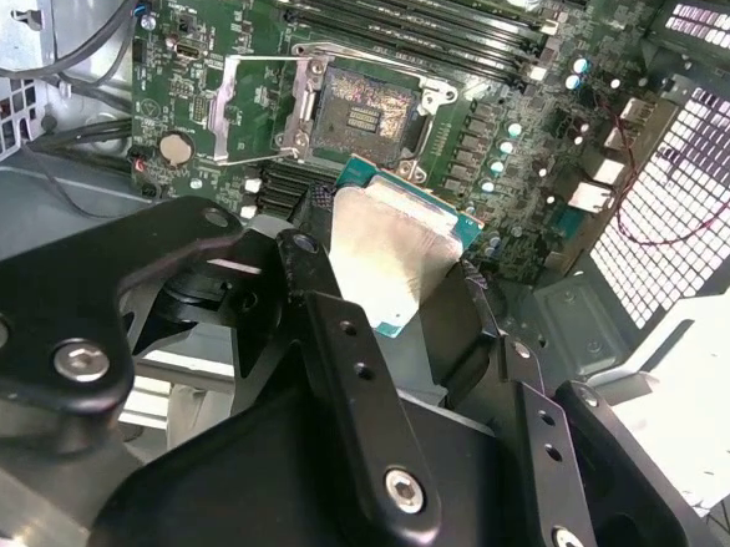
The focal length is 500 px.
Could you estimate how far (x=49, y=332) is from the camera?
0.06 m

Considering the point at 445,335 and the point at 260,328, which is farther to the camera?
the point at 445,335

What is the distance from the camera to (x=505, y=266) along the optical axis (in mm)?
375

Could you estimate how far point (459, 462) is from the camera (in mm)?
79

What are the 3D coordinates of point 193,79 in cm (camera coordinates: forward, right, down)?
(29.8, -10.4, -11.8)

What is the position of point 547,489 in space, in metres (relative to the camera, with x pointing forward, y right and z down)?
(0.074, 0.027, 0.032)

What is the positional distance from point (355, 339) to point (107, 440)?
0.131 feet

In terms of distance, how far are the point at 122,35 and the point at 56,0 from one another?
39 millimetres

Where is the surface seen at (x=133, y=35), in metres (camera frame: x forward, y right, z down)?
(0.284, -0.135, -0.139)

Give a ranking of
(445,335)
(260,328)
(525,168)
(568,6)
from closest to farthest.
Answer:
(260,328)
(445,335)
(568,6)
(525,168)

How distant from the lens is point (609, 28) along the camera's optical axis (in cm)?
28.1

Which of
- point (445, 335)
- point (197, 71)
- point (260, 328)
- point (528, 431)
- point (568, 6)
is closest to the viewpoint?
point (528, 431)

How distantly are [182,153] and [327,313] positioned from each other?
0.27m

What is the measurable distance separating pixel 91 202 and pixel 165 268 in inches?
10.87

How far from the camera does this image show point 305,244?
11.2 cm

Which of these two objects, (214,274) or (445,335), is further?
(445,335)

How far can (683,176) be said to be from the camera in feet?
0.85

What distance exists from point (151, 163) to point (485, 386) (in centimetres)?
29.7

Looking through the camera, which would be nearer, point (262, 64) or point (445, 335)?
point (445, 335)

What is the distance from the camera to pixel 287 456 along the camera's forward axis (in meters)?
0.07

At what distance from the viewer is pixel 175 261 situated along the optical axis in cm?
8.8

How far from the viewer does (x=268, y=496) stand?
62 mm

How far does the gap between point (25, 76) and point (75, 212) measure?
0.10m
